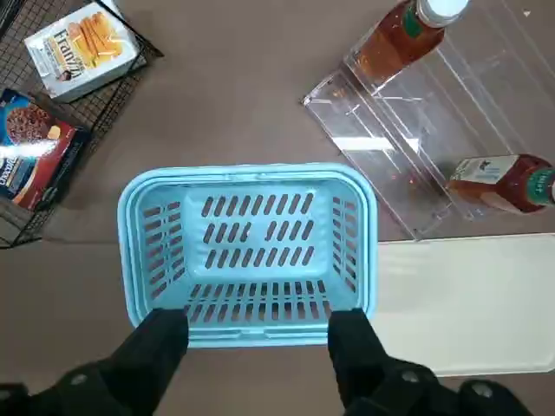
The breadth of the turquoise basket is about 12.5 inches.
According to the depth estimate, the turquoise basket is 23.6 inches from the camera.
